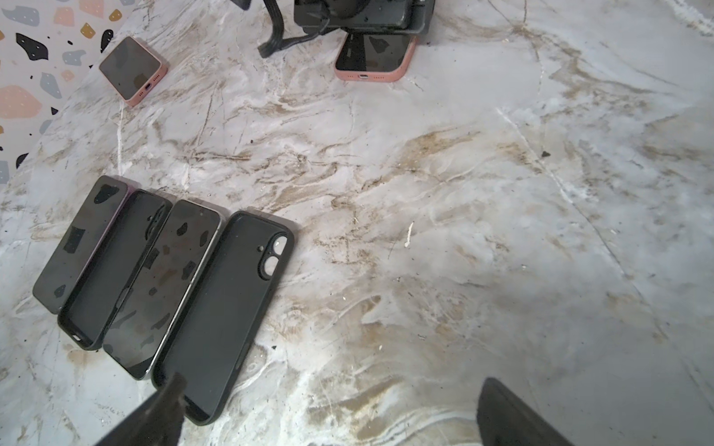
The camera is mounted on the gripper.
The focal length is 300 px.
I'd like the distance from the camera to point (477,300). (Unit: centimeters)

Point (477,300) sits about 19.8 cm away.

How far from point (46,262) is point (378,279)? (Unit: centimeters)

Straight line: 40.3 cm.

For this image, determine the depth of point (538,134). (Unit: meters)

Its depth is about 0.229 m.

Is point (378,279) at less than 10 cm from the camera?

Nope

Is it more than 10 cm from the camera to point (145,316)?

Yep

